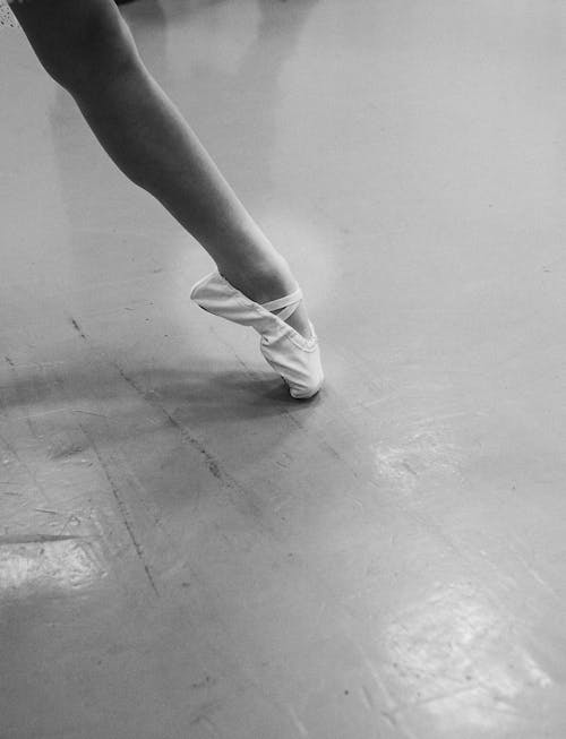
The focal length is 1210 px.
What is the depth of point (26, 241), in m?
1.795
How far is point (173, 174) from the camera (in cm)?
140.0
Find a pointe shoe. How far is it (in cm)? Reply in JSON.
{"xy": [269, 329], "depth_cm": 148.3}
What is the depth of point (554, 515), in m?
1.330
